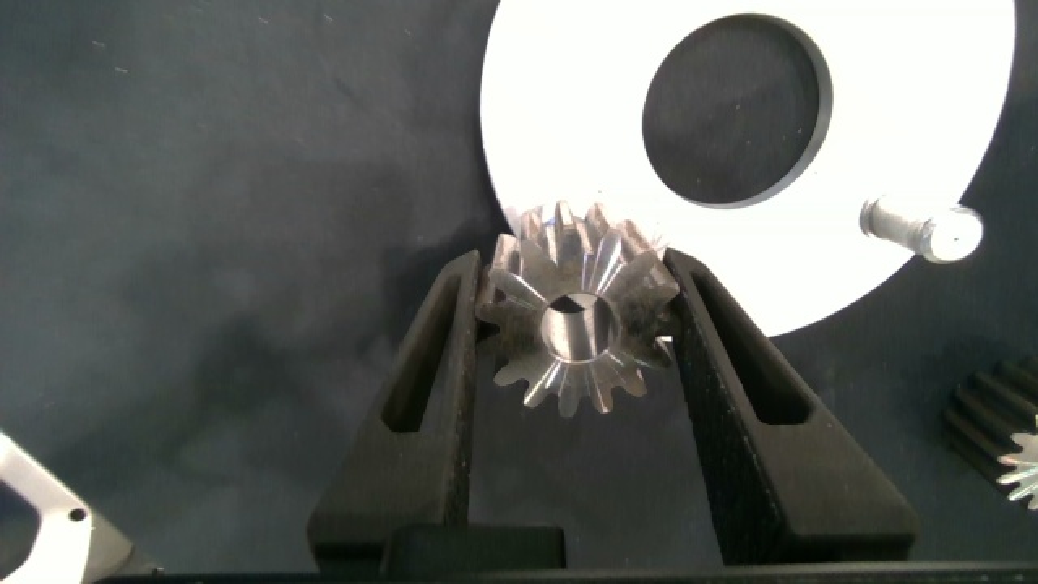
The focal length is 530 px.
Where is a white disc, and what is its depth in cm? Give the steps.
Pixel: (884, 122)
Endpoints: (488, 167), (975, 167)
Size in pixels = 975 - 488 = 487 px
Physical size ≈ 13.2 cm
Depth = focal length × physical size / size in pixels = 530 × 13.2 / 487 = 14.4 cm
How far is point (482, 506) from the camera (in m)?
0.202
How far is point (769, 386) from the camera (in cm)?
8.6
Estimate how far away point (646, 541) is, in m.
0.206
